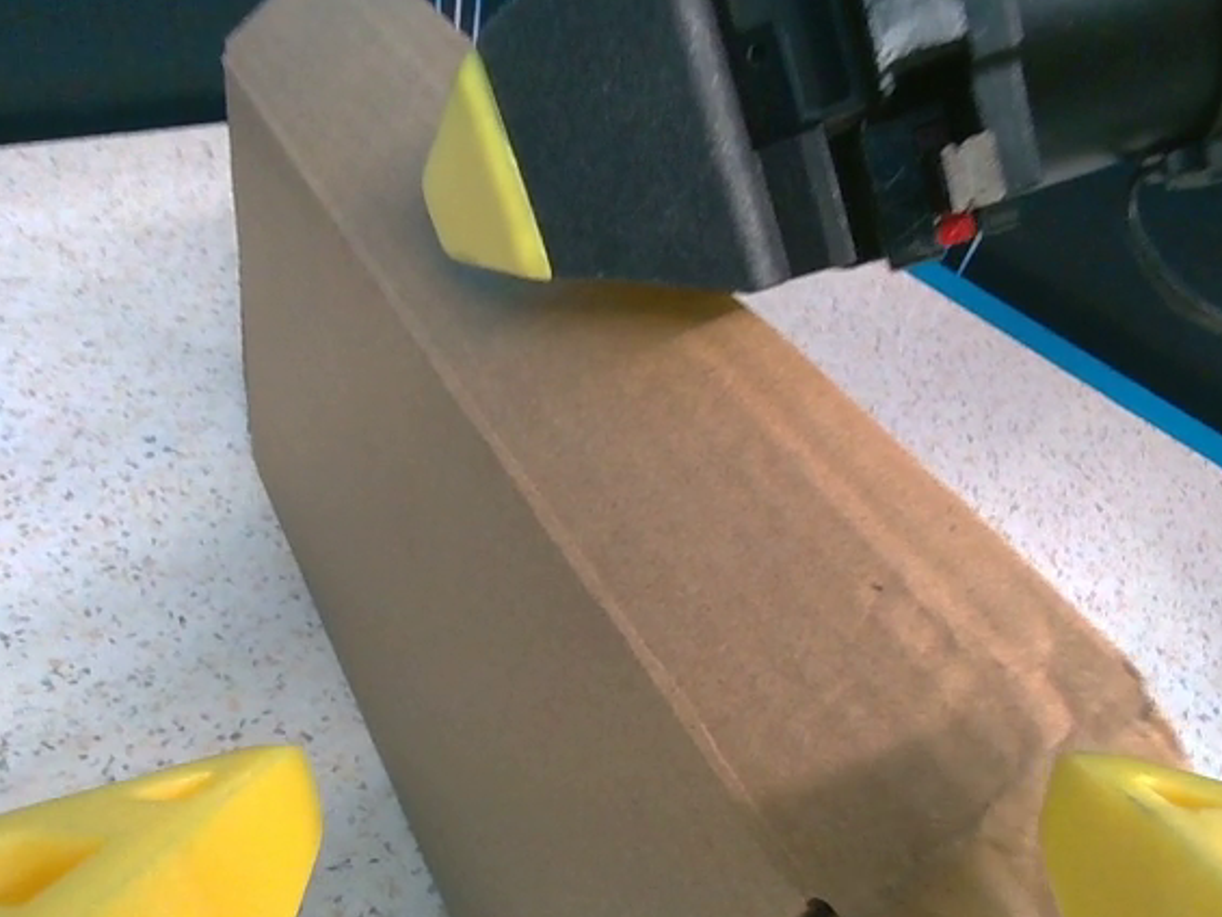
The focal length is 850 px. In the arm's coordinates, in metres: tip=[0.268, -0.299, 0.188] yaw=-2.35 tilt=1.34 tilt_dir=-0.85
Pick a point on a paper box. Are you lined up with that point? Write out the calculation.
Paper box: at (626, 619)
Where the gripper would land if lowered vertically: below the picture
Gap right in the picture ≈ -0.005 m
Gap up in the picture ≈ 0.035 m
Picture right, in the arm's axes = (cos(yaw), sin(yaw)) = (cos(-2.35), sin(-2.35)) = (-0.703, -0.711)
Picture up, in the arm's axes = (-sin(yaw), cos(yaw)) = (0.711, -0.703)
Move = gap right · picture right + gap up · picture up = -0.005 · (-0.703, -0.711) + 0.035 · (0.711, -0.703) = (0.028, -0.021) m
New position = tip + move = (0.268, -0.299) + (0.028, -0.021) = (0.296, -0.320) m
Distance to move = √(0.028² + (-0.021)²) = 0.035 m
Lined up (within 0.02 m)? 0.035 ≥ 0.02, so no
